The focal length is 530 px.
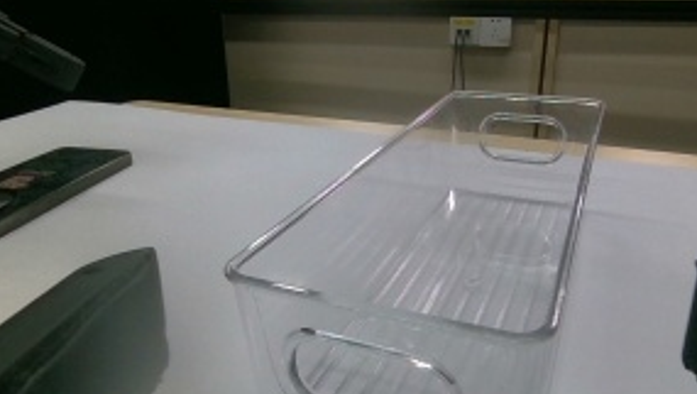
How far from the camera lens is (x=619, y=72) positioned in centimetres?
140.2

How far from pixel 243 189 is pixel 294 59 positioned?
1452 mm

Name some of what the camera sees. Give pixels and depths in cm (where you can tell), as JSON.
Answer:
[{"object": "bin", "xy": [434, 304]}, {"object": "plate", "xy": [8, 194], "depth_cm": 40.1}]

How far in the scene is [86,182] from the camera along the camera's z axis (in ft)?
1.421

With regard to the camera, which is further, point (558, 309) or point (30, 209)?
point (30, 209)

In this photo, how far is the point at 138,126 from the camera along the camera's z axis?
0.600 metres

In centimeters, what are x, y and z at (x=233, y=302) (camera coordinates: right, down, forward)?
(-6.0, 5.5, 27.8)

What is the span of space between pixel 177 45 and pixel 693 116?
1412mm

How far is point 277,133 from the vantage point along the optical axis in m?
0.548

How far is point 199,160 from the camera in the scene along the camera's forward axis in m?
0.484

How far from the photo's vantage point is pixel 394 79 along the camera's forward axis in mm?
1670

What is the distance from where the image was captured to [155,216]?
38.1 cm

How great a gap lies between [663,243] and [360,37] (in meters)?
1.460

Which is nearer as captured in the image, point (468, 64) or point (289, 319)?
point (289, 319)

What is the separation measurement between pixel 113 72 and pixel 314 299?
5.482 ft

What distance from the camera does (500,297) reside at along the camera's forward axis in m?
0.269

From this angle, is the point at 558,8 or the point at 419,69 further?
the point at 419,69

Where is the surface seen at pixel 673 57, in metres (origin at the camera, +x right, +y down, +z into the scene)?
(0.833, -0.357, 1.334)
